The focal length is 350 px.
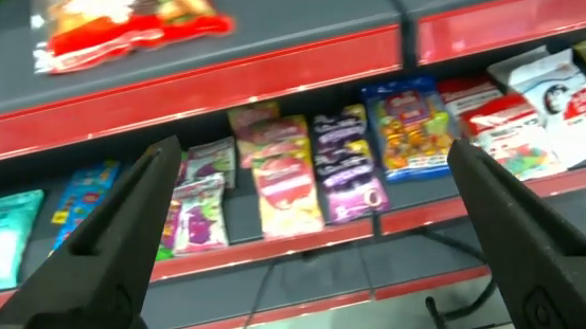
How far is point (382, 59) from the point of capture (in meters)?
0.31

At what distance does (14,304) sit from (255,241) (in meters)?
0.59

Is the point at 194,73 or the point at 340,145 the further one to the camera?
the point at 340,145

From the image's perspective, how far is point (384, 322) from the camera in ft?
3.15

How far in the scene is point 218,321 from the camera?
3.062 feet

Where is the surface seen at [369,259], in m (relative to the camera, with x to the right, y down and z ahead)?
(0.213, 0.268, 0.973)

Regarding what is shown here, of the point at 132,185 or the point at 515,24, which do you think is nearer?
the point at 132,185

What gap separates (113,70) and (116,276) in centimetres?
28.8

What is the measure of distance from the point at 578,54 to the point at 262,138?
71.8cm

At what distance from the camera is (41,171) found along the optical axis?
773mm

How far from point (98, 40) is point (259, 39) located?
148 mm

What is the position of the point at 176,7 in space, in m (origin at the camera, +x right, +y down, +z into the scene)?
(-0.103, -0.138, 0.306)

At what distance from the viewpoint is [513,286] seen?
0.09 m

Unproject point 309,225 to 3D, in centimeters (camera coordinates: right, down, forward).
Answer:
(3.0, 11.2, 63.3)

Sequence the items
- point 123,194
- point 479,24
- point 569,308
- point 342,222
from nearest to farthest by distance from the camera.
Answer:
point 569,308
point 123,194
point 479,24
point 342,222

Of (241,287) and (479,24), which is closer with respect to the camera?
(479,24)

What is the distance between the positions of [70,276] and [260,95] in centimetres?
26.4

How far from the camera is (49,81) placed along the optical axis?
318 mm

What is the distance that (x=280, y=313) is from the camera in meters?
0.95

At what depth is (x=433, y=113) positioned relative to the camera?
27.26 inches

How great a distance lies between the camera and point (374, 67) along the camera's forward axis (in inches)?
12.33

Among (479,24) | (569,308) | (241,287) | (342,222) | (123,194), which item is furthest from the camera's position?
(241,287)

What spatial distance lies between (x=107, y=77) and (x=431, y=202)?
1.793 ft
